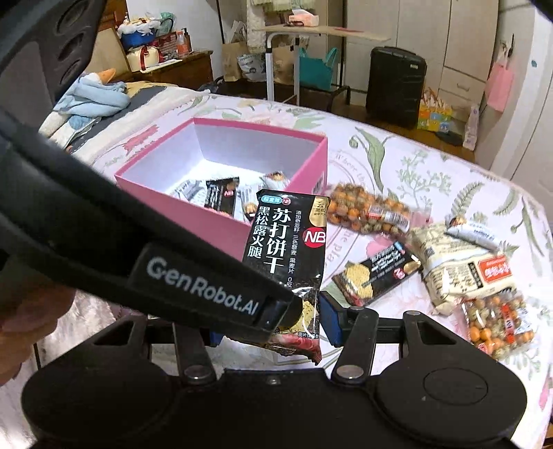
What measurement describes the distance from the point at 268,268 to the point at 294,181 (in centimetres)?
17.7

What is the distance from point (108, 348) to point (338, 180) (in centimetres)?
45.4

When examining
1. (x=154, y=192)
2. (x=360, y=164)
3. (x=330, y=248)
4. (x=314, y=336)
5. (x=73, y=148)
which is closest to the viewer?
(x=314, y=336)

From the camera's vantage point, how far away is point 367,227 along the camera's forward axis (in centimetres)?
36.2

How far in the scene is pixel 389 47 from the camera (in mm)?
1161

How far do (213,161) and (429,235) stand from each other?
1.429 ft

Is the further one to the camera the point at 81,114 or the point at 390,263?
the point at 81,114

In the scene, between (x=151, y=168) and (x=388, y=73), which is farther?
(x=388, y=73)

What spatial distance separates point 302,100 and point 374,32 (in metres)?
0.732

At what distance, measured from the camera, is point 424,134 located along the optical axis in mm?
1417

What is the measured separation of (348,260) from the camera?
0.348m

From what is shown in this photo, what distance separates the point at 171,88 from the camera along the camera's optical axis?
3.035ft

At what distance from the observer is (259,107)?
70.4 cm

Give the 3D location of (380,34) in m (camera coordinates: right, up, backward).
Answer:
(0.706, 1.353, -1.167)

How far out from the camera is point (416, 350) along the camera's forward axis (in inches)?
2.41

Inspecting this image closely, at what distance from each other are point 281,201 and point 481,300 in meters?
0.304

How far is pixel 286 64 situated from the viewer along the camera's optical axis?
1.371 m

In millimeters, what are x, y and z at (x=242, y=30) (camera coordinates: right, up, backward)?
(-224, 1583, -1455)

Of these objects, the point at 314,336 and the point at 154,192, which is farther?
the point at 154,192

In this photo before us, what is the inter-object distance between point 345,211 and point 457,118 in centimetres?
173.6

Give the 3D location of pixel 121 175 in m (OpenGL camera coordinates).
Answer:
(-0.251, 0.109, -0.367)

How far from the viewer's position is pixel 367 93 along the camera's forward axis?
142.4 centimetres

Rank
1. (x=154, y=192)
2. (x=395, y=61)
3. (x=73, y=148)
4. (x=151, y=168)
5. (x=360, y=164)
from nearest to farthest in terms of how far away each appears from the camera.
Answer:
(x=154, y=192) < (x=151, y=168) < (x=360, y=164) < (x=73, y=148) < (x=395, y=61)
